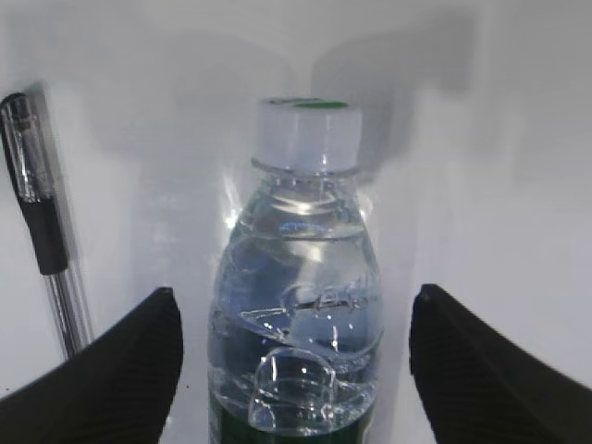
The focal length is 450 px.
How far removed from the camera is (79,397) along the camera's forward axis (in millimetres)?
72

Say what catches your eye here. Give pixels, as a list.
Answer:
- bottle (301, 277)

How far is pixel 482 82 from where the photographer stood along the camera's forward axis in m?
0.159

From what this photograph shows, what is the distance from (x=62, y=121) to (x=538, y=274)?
0.629 feet

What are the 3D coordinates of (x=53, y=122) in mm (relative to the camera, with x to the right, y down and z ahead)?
(-90, -30, 168)

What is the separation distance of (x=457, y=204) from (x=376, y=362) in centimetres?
7.4

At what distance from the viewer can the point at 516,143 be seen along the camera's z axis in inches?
6.50

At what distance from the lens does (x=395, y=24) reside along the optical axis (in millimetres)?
154

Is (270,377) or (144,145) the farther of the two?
(144,145)

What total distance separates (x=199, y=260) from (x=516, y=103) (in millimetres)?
133

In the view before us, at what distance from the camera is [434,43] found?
0.155 metres

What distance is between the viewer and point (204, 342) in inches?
7.82

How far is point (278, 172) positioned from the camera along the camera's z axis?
170 mm

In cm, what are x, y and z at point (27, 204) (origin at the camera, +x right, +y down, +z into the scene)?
(-10.1, 0.0, 17.1)

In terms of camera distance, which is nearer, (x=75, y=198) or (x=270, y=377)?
(x=270, y=377)

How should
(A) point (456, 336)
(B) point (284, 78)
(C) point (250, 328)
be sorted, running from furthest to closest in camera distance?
(B) point (284, 78) → (C) point (250, 328) → (A) point (456, 336)

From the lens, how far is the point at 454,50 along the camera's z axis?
15.6cm

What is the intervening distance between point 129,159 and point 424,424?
17.2 centimetres
